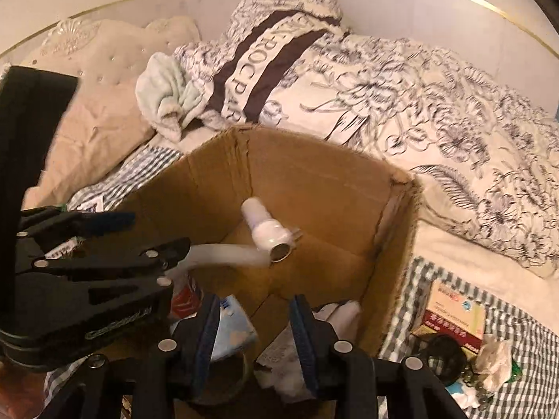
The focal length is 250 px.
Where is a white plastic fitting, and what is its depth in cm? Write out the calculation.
Position in the image: (267, 232)
Edges: (253, 242), (274, 218)
Apparent size = √((274 − 253)² + (242 − 218)²) = 32 px
Physical size ≈ 4.1 cm
Distance = focal length × physical size / apparent size = 250 × 4.1 / 32 = 32.0 cm
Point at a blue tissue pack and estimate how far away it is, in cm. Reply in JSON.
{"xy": [234, 327], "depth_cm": 21.3}
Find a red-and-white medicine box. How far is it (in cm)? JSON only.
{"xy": [453, 311], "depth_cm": 21.7}
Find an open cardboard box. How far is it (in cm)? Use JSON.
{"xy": [317, 145], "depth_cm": 23.6}
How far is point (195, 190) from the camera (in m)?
0.271
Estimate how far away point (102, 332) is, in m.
0.075
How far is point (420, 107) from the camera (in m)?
0.285
